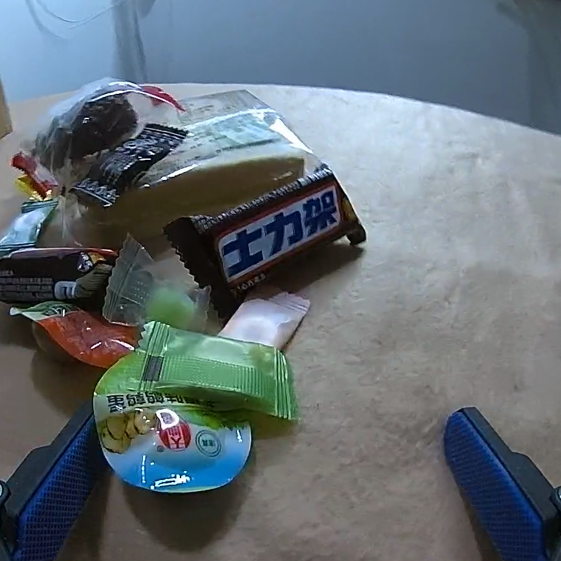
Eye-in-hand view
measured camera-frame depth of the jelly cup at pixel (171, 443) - 9 cm
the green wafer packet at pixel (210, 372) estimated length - 5 cm
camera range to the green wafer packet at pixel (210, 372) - 10 cm
